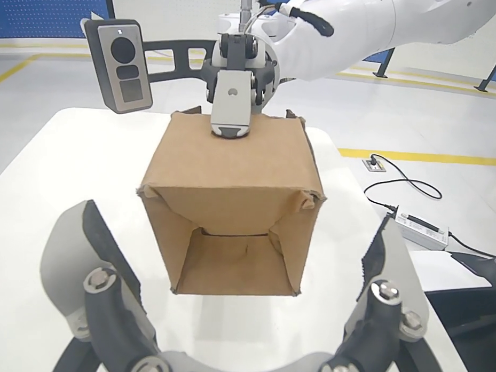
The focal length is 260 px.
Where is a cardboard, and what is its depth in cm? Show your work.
Position in the image: (231, 208)
Opposite edges: (142, 200), (320, 206)
Size in pixels = √((320 - 142)² + (206 - 200)²) = 178 px
True size ≈ 7.7 cm
Depth = focal length × true size / size in pixels = 260 × 7.7 / 178 = 11.2 cm
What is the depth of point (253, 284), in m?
0.152
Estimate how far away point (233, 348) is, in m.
0.250
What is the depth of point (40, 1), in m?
2.177
